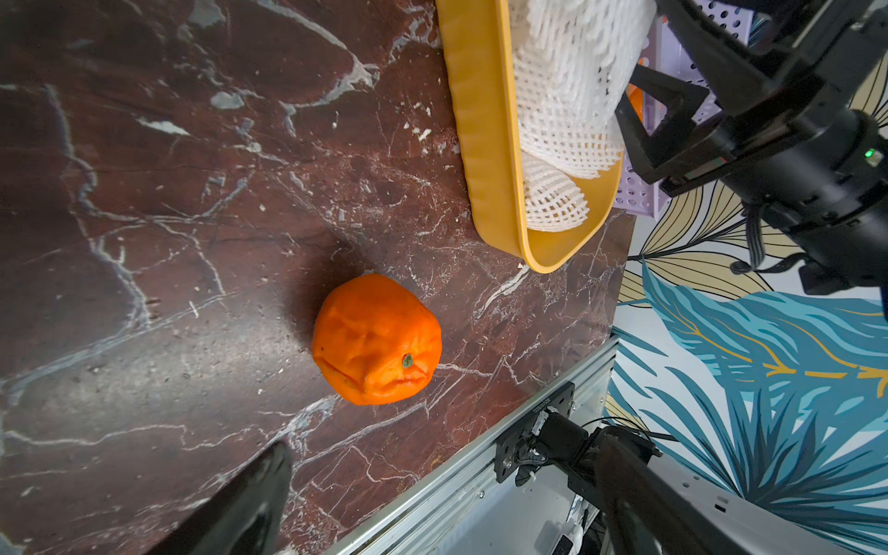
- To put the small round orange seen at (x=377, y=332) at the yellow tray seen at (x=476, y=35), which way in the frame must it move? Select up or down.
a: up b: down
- a
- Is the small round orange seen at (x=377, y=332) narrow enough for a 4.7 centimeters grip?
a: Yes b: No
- b
